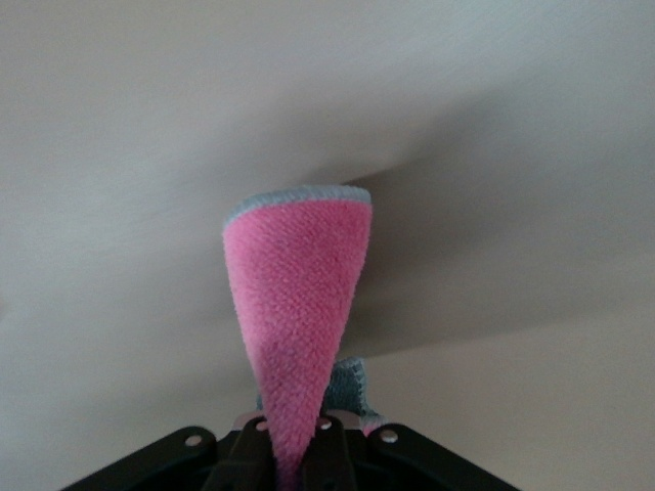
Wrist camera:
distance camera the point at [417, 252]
About 0.227 meters.
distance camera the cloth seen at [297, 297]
About 0.128 meters.
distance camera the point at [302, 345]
About 0.122 meters.
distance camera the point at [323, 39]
About 0.194 meters.
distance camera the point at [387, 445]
About 0.105 meters.
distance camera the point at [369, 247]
About 0.231 meters.
